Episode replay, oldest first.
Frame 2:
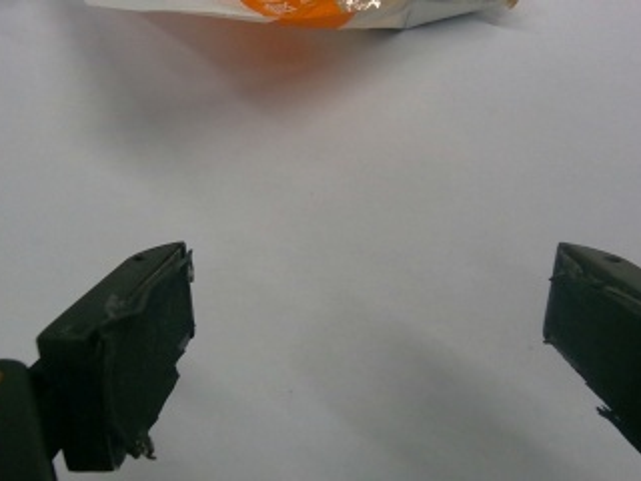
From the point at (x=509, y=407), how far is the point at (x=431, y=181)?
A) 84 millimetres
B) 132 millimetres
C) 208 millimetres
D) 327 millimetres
A
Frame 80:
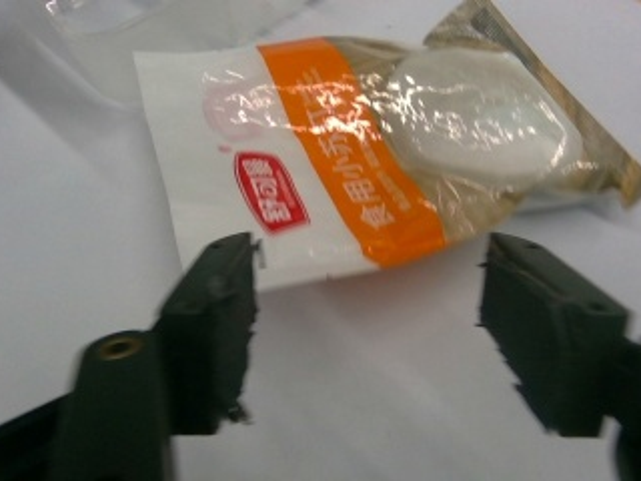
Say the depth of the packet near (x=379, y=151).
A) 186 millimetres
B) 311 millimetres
A
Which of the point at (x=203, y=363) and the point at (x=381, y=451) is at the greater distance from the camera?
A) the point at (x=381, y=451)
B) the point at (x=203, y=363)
A
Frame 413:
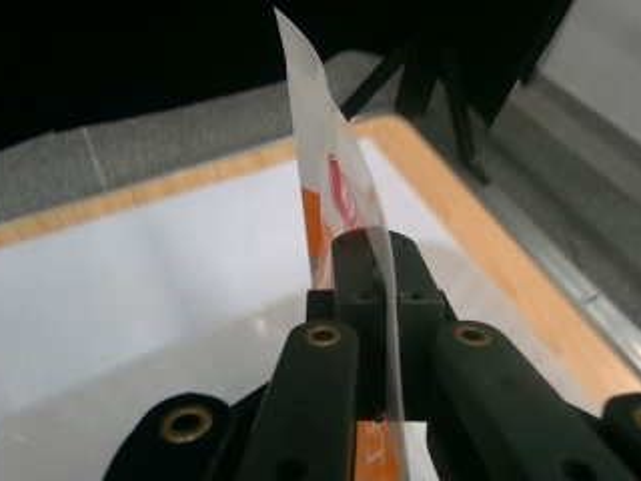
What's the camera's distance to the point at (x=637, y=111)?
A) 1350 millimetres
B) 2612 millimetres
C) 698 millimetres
A
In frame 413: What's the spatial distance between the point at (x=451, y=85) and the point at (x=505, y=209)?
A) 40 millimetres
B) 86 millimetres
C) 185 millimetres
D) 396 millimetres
D
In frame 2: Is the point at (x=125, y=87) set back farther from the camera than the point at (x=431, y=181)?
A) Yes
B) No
A
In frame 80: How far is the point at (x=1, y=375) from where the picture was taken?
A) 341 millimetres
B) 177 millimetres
B
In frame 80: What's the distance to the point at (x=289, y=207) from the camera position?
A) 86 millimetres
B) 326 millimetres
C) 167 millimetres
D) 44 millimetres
C
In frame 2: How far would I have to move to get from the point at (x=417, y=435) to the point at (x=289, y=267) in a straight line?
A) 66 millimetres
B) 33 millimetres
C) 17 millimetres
A
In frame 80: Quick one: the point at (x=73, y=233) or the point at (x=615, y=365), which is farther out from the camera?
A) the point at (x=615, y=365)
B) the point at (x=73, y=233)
B
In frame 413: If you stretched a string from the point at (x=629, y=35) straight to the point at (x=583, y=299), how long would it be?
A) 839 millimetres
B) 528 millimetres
A
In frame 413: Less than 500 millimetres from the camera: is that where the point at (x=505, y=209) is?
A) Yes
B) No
B
